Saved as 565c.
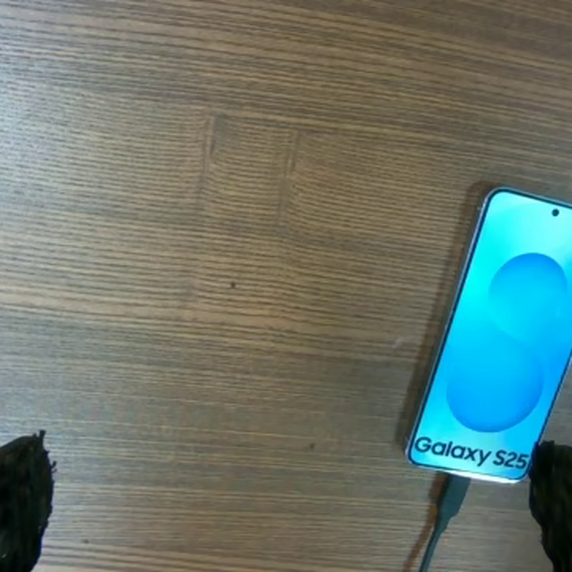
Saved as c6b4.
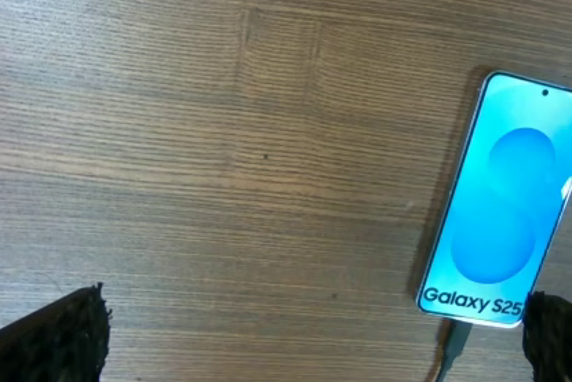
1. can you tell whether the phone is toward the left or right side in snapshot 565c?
Right.
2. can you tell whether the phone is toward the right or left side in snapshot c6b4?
Right.
